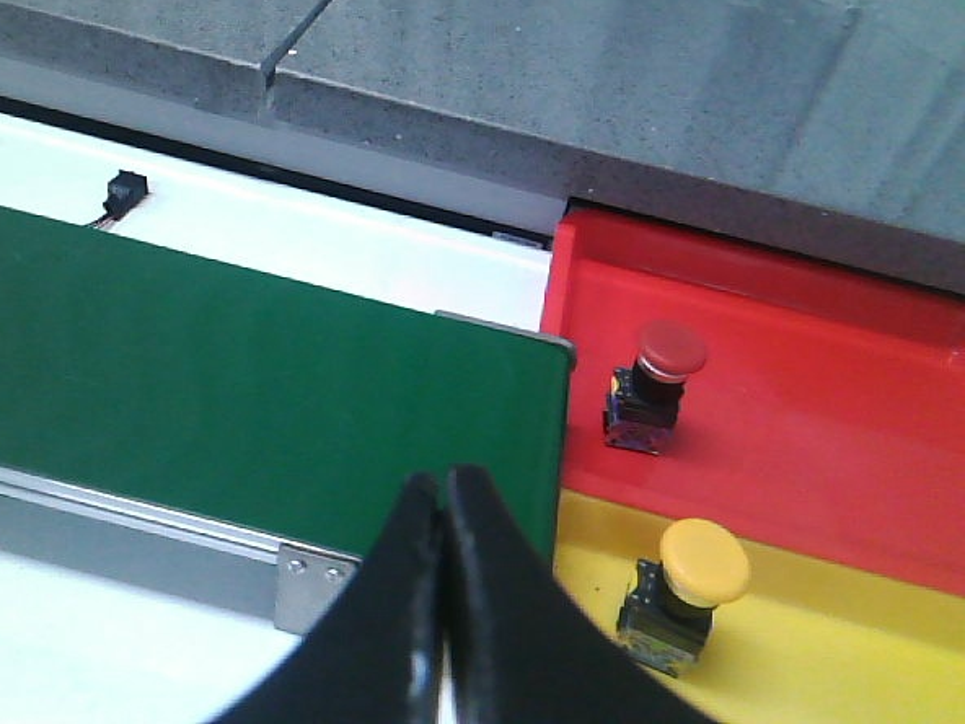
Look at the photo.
fingertip-to-yellow tray located at (x=825, y=641) distance	36.4cm.
offset from gripper axis to the yellow button located at (x=706, y=565)	Right by 10.7cm; down by 14.4cm.
depth at the yellow button located at (x=706, y=565)	33.5cm.
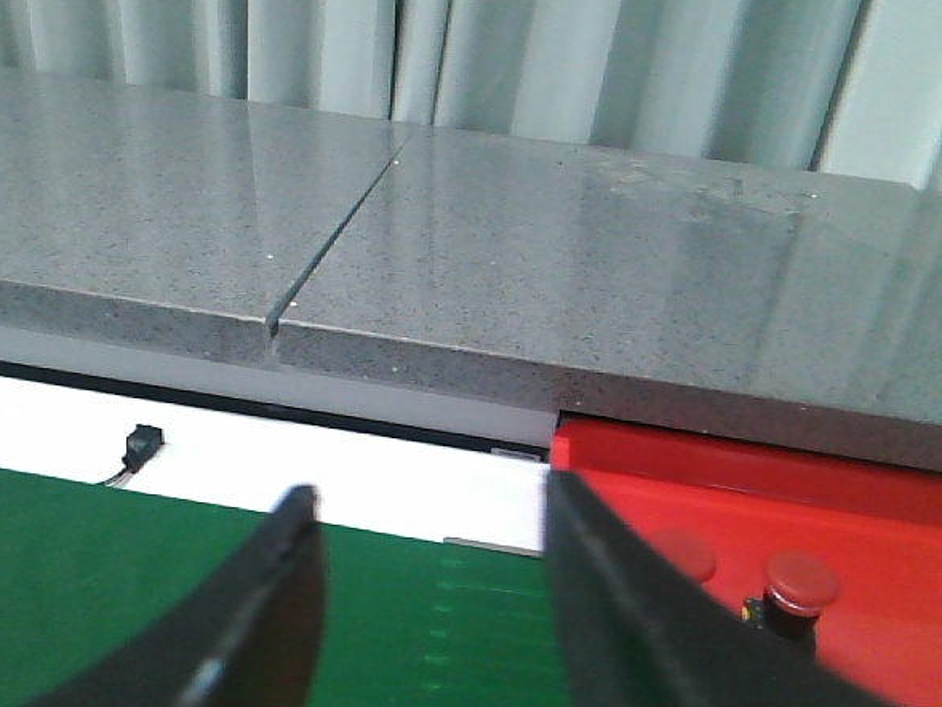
fingertip-to-red button located at (x=805, y=587) distance	37.0cm.
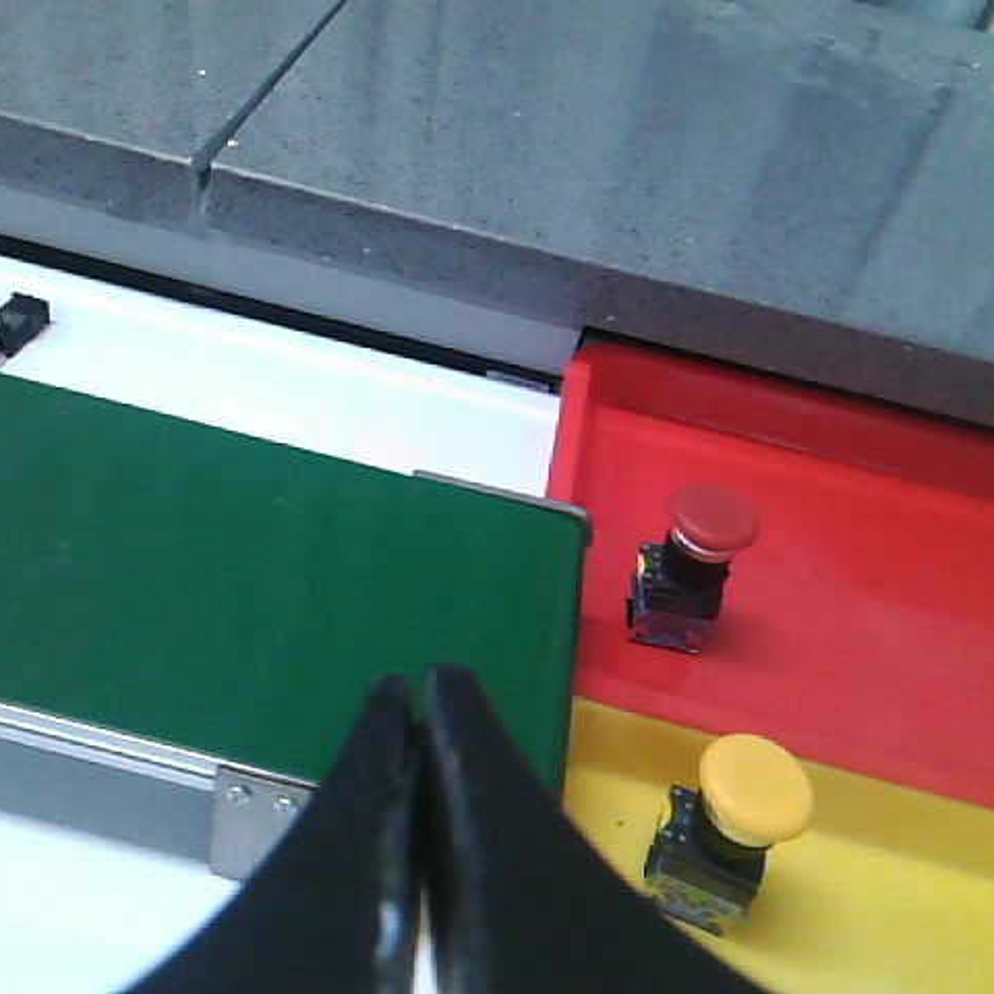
fingertip-to-red button located at (x=717, y=518) distance	34.0cm.
